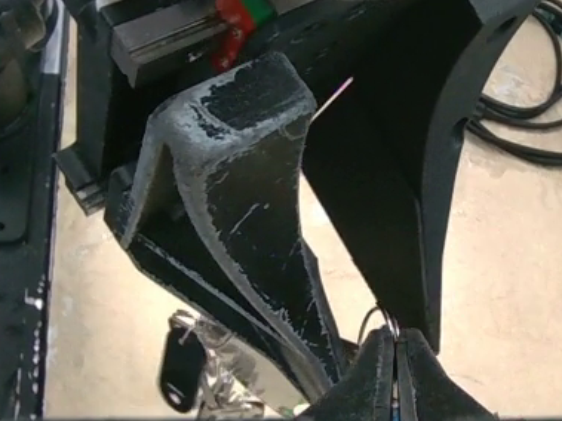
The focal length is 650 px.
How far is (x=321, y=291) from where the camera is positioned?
149 millimetres

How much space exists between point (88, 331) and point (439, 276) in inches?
12.64

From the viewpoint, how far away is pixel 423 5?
117 millimetres

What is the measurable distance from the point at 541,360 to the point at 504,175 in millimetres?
154

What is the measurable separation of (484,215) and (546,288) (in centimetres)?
7.5

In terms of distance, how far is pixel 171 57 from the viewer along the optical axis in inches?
4.03

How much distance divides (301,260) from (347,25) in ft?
0.165

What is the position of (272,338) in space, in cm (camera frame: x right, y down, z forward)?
(-0.2, 3.4, 17.4)

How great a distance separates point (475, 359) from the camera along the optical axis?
1.477 feet

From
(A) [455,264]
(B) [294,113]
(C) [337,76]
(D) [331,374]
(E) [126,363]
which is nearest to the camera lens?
(B) [294,113]

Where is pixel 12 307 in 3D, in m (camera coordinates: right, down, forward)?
(-0.162, 0.060, 0.435)

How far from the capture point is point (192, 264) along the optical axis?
0.172m

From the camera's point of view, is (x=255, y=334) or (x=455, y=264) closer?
(x=255, y=334)

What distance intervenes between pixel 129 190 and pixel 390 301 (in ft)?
0.247

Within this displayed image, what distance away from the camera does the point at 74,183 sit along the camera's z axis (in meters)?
0.165

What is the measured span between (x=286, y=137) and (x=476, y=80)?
49 millimetres

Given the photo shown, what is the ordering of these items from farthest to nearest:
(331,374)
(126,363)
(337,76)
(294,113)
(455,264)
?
(455,264), (126,363), (331,374), (337,76), (294,113)

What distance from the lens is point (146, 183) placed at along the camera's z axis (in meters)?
0.131

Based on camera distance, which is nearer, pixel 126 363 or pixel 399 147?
pixel 399 147

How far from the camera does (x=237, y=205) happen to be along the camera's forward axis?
11.3 cm

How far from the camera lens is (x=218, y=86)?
9.8 cm

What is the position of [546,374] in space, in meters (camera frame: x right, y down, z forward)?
(0.195, 0.122, 0.450)
